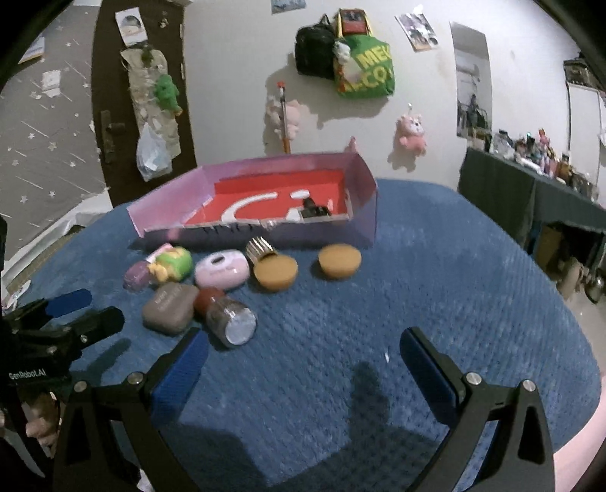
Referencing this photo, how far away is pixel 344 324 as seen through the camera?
0.160 m

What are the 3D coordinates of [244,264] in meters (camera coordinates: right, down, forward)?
(-0.052, 0.002, 0.199)

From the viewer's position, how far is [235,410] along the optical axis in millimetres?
110

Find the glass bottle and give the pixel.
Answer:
(231, 320)

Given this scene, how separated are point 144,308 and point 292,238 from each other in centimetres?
15.9

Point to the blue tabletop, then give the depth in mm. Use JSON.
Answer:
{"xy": [436, 288], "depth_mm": 177}

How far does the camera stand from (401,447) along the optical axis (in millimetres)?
83

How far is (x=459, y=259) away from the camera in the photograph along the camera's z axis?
0.208 metres

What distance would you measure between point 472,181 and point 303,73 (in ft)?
3.883

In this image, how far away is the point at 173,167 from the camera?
3.870 feet

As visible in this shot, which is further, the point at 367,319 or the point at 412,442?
the point at 367,319

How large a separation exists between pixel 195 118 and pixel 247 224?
1.537 metres

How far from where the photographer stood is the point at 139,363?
134mm

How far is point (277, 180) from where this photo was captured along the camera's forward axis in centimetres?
41.1

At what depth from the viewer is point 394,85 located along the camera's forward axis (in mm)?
986

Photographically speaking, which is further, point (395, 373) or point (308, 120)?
point (308, 120)

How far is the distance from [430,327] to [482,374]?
5.4 centimetres

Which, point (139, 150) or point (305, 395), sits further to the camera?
point (139, 150)

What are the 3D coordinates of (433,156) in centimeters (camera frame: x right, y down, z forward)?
(82.6, -67.6, 119.2)
